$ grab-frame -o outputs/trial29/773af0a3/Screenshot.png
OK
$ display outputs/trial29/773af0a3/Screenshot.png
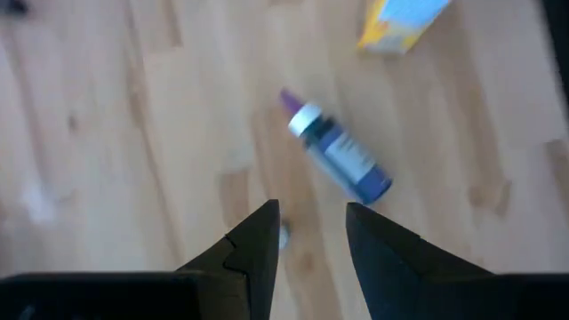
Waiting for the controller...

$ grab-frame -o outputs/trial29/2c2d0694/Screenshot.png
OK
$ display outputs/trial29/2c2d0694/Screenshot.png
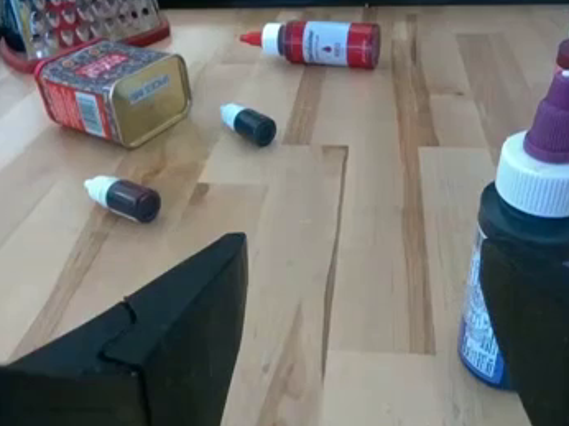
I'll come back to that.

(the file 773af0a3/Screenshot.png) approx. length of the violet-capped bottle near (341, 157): 11.9 cm
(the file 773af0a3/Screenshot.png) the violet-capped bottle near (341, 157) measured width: 3.3 cm
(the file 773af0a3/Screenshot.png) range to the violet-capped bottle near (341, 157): 23.1 cm
